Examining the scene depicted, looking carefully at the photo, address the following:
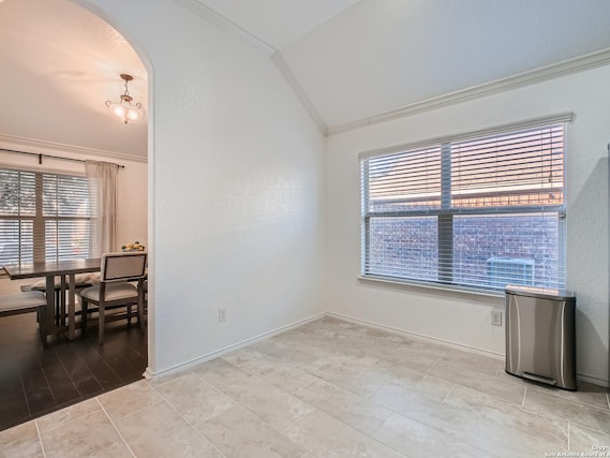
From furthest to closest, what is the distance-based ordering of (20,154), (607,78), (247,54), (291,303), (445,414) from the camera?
1. (20,154)
2. (291,303)
3. (247,54)
4. (607,78)
5. (445,414)

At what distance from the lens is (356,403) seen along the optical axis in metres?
2.00

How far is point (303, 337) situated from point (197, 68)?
2821 millimetres

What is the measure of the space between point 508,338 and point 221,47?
3.54 m

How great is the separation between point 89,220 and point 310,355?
4460 mm

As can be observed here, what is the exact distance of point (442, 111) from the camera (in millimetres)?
3035

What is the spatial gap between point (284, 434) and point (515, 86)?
3.23m

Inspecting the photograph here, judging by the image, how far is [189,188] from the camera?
8.16 feet

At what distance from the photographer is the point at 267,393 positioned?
210 centimetres

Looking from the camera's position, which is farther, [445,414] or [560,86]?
[560,86]

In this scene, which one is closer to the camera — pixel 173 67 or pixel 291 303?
pixel 173 67

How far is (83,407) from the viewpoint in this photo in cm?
188

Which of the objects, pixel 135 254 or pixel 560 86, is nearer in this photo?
pixel 560 86

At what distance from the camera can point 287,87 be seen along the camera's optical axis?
11.3 feet

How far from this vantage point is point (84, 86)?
3646 mm

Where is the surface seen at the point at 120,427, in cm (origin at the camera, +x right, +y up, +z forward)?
(-109, -117, 170)

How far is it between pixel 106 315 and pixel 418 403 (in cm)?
390

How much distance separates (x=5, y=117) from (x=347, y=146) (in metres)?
4.51

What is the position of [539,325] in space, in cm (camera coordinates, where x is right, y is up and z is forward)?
(177, -73, 230)

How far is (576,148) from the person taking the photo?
2400 mm

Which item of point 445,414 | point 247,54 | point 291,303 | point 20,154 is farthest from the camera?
point 20,154

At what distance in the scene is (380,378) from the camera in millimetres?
2347

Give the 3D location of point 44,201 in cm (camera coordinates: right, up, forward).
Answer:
(-405, 43, 443)
